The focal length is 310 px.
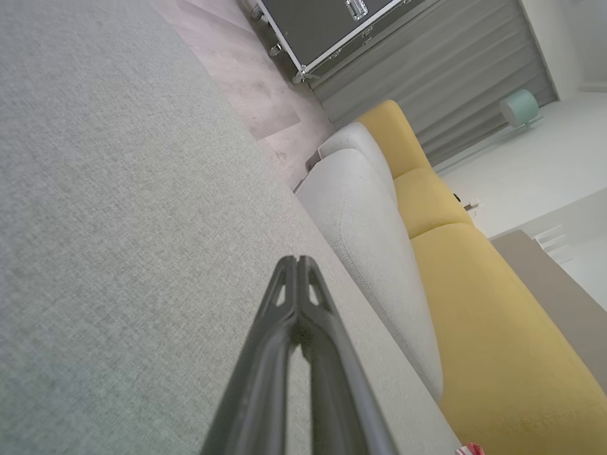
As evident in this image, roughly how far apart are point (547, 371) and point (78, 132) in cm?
100.2

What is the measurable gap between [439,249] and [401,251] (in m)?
0.592

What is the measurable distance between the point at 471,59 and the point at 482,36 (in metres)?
0.199

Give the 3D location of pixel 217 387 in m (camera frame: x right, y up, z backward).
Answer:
(-0.044, -0.082, -0.152)

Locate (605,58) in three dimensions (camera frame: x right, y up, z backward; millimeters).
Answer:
(2539, 1428, -2579)

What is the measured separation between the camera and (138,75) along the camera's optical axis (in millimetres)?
230

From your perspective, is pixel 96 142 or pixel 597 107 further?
pixel 597 107

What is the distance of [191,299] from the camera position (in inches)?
6.50

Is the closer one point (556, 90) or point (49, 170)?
point (49, 170)

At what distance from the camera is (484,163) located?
9.020ft

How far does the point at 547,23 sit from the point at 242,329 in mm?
3942

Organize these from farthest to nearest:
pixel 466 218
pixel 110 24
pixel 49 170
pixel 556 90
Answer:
pixel 556 90 > pixel 466 218 > pixel 110 24 > pixel 49 170

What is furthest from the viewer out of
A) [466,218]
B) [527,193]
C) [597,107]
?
[597,107]

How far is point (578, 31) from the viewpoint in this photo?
107.43 inches

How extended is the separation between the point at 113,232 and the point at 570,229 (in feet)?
7.270

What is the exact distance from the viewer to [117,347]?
0.402 feet

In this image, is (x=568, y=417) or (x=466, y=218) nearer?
(x=568, y=417)

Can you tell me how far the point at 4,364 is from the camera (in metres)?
0.091

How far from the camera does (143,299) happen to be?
14.2cm

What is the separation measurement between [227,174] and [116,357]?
0.573ft

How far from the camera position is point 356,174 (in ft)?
3.641

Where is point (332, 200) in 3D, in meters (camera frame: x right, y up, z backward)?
(0.075, 0.071, -0.813)

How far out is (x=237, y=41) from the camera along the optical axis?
1.802m
